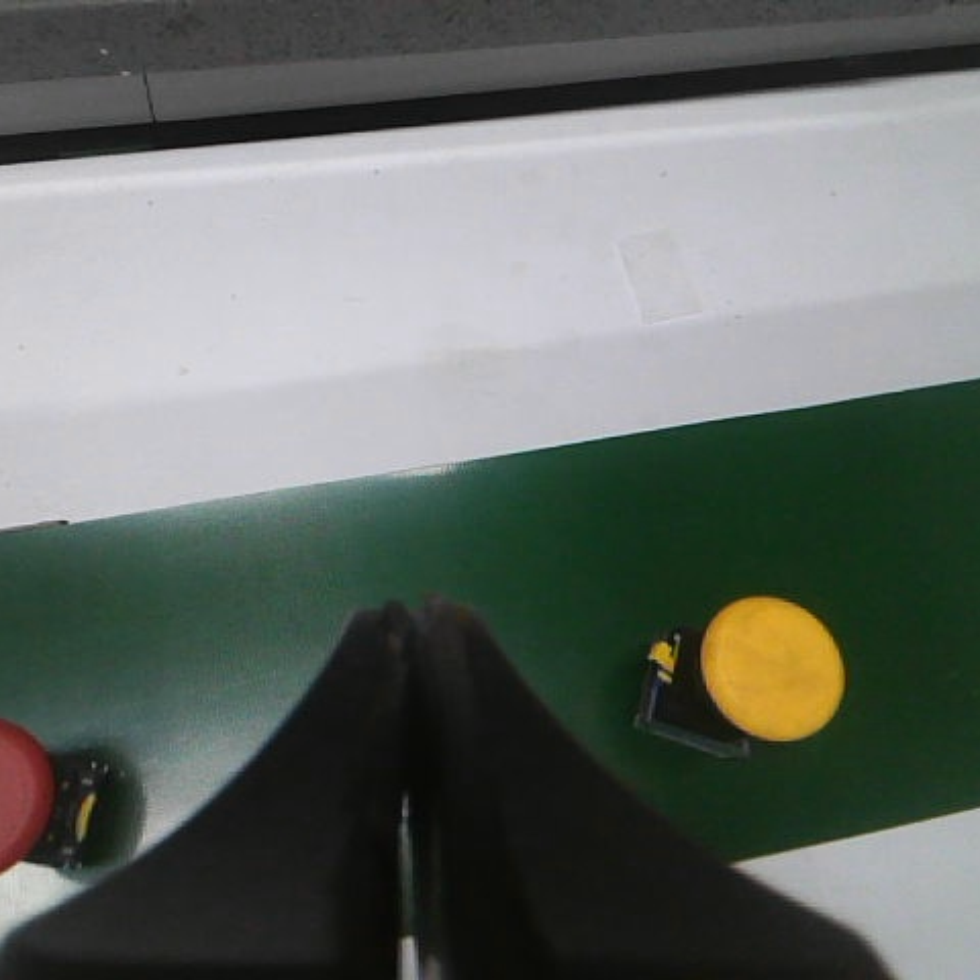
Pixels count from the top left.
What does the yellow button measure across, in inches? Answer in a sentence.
The width of the yellow button is 1.5 inches.
